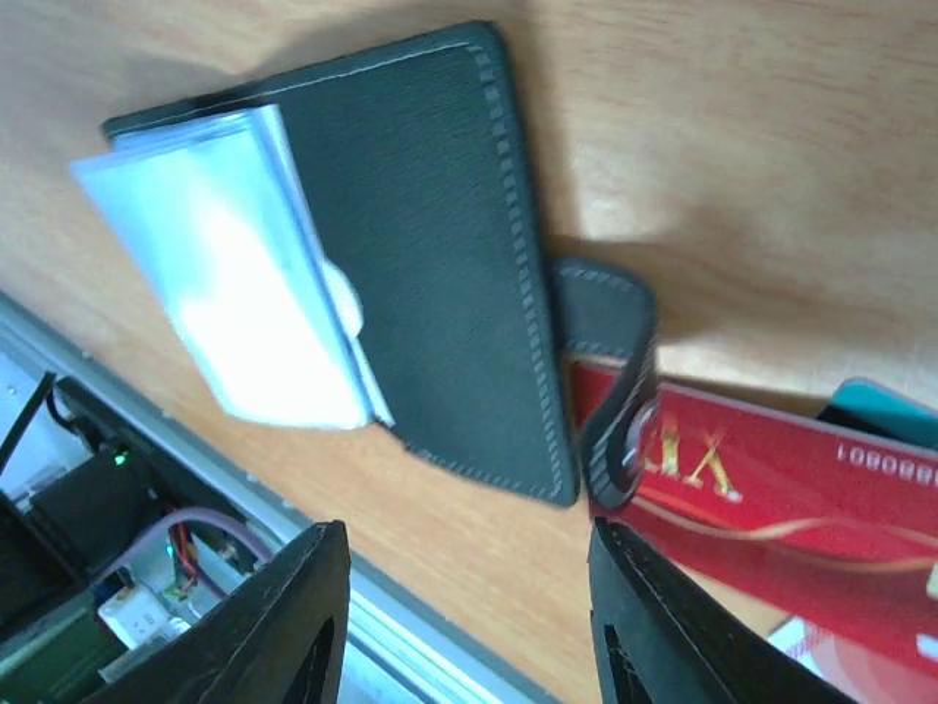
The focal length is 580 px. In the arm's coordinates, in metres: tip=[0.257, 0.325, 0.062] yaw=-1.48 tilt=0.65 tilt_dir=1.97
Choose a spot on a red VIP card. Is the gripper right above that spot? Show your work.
Red VIP card: at (809, 514)
Going straight down, the gripper lands at: (600, 393)
Offset right in the picture ≈ 0.046 m
Offset up in the picture ≈ -0.007 m
Picture right, in the arm's axes = (cos(yaw), sin(yaw)) = (cos(-1.48), sin(-1.48)) = (0.091, -0.996)
Picture up, in the arm's axes = (-sin(yaw), cos(yaw)) = (0.996, 0.091)
Move = offset right · picture right + offset up · picture up = 0.046 · (0.091, -0.996) + (-0.007) · (0.996, 0.091) = (-0.003, -0.046) m
New position = tip + move = (0.257, 0.325) + (-0.003, -0.046) = (0.254, 0.279) m
Distance to move = √((-0.003)² + (-0.046)²) = 0.046 m
Lined up (within 0.02 m)? 0.046 ≥ 0.02, so no
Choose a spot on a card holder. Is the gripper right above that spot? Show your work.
Card holder: at (405, 132)
Going straight down, the gripper lands at: (600, 393)
Offset right in the picture ≈ -0.046 m
Offset up in the picture ≈ 0.051 m
Picture right, in the arm's axes = (cos(yaw), sin(yaw)) = (cos(-1.48), sin(-1.48)) = (0.091, -0.996)
Picture up, in the arm's axes = (-sin(yaw), cos(yaw)) = (0.996, 0.091)
Move = offset right · picture right + offset up · picture up = -0.046 · (0.091, -0.996) + 0.051 · (0.996, 0.091) = (0.047, 0.050) m
New position = tip + move = (0.257, 0.325) + (0.047, 0.050) = (0.304, 0.375) m
Distance to move = √(0.047² + 0.050²) = 0.069 m
Lined up (within 0.02 m)? 0.069 ≥ 0.02, so no
